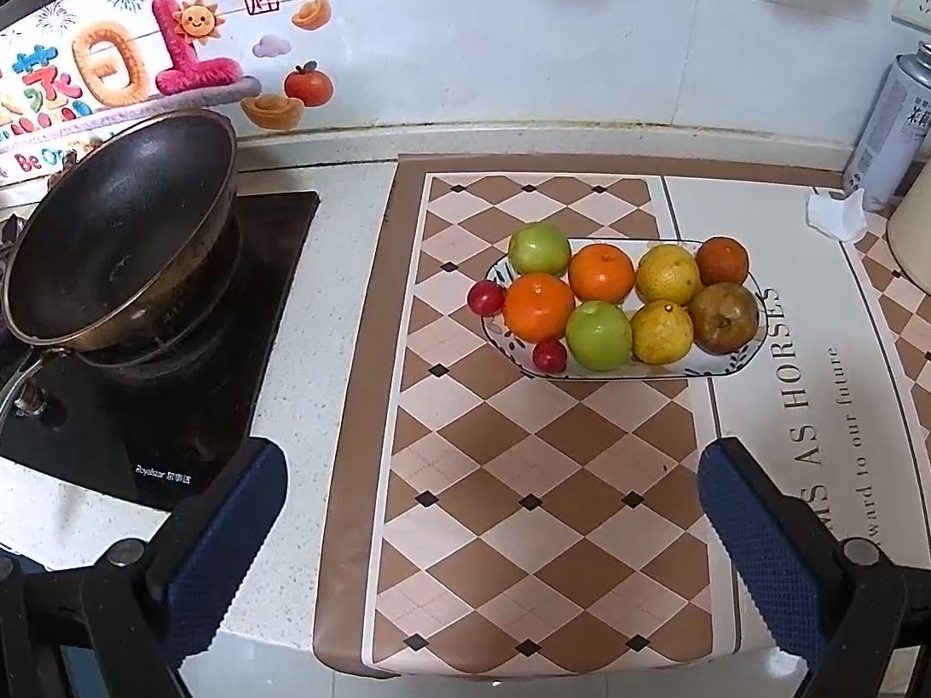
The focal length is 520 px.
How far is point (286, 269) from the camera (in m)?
0.539
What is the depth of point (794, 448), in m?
0.398
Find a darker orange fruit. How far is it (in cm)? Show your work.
Position in the image: (602, 271)
Endpoints: (568, 269), (635, 275)
Apparent size = √((635 − 568)² + (275 − 269)²) = 67 px
Physical size ≈ 6.2 cm
Depth = focal length × physical size ÷ apparent size = 520 × 6.2 ÷ 67 = 48.1 cm
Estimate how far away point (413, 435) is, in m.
0.428
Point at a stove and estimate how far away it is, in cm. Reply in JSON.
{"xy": [137, 421], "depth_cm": 42.9}
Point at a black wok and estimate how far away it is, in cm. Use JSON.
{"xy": [113, 245], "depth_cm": 48.9}
